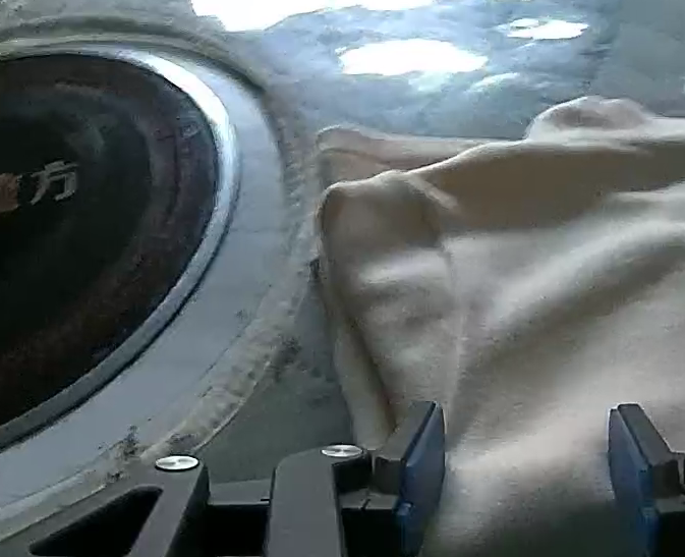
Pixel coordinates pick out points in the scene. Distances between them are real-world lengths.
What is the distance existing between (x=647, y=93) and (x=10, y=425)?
0.293m

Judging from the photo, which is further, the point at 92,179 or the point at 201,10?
the point at 201,10

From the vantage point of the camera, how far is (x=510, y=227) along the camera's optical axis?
0.224 meters

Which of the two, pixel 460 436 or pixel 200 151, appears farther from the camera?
pixel 200 151

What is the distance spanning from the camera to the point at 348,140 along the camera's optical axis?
26.3 centimetres

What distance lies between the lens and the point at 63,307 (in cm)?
24.4

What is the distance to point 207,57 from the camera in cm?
35.0

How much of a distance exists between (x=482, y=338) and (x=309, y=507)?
0.103 metres

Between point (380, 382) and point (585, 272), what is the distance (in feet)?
0.207

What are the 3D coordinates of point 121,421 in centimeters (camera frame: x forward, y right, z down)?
(21.0, -6.4, 4.0)

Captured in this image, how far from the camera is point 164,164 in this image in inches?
11.61

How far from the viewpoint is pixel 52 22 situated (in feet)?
1.256

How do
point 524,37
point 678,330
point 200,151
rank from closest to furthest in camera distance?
point 678,330
point 200,151
point 524,37

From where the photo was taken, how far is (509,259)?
214mm

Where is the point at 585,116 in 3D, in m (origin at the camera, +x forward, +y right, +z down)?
(0.262, 0.087, -0.059)

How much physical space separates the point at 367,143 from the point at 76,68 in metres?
0.174

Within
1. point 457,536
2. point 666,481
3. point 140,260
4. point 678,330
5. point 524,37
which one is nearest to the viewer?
point 666,481

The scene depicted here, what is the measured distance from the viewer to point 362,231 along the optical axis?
0.220 m

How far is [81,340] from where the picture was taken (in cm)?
23.3

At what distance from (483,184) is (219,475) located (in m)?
0.117

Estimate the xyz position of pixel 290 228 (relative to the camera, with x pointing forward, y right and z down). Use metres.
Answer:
(0.262, -0.018, -0.017)

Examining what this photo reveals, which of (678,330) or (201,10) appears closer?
(678,330)

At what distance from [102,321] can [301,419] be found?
0.256 ft
